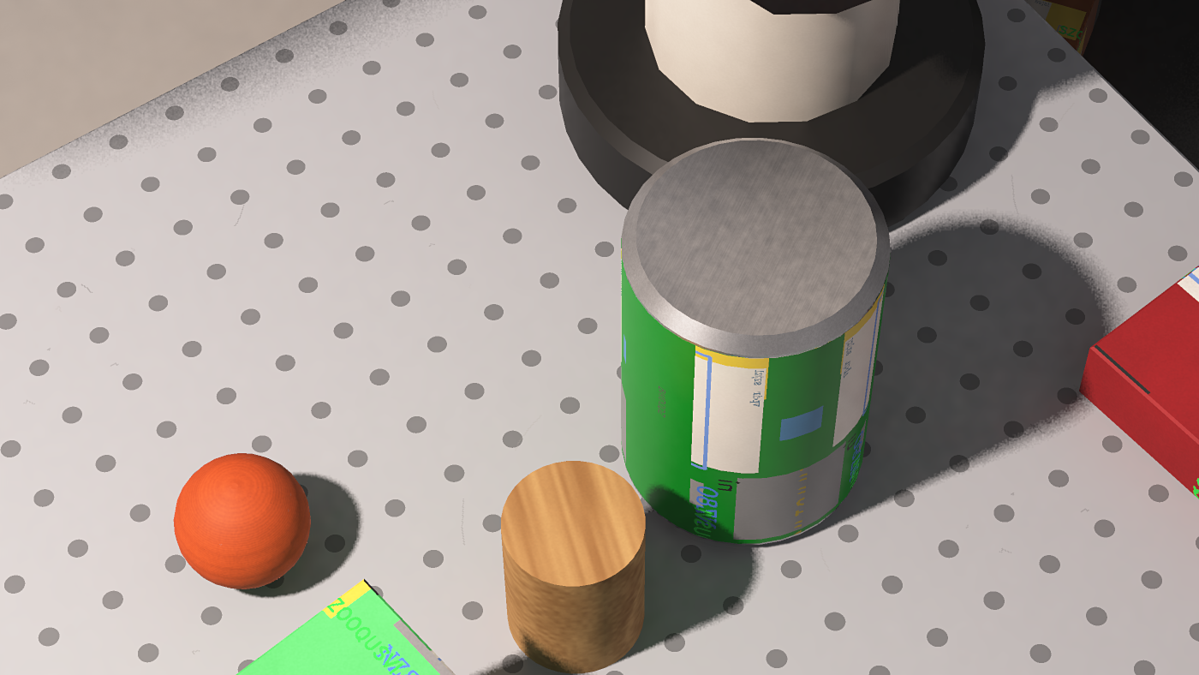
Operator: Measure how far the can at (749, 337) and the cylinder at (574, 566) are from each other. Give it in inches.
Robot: 3.3 in
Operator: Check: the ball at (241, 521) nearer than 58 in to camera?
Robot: yep
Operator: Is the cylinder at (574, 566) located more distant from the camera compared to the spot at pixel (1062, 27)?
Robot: nope
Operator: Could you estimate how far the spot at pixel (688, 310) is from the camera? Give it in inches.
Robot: 29.2 in
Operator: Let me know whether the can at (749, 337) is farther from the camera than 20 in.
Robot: yep
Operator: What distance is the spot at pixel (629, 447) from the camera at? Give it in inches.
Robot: 32.4 in
